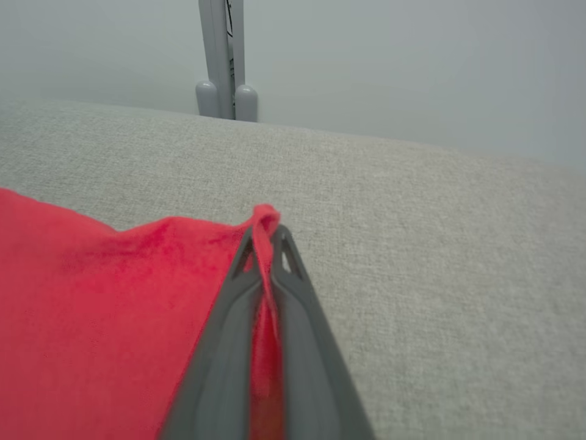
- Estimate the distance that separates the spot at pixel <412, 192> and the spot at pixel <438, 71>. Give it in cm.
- 32.8 cm.
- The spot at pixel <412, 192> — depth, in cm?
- 20.8 cm.
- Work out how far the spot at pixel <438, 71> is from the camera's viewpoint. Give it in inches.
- 17.3 in.
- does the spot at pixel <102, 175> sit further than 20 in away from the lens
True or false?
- False.
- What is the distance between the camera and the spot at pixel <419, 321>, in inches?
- 5.9 in.
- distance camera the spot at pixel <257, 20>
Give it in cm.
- 41.0 cm.
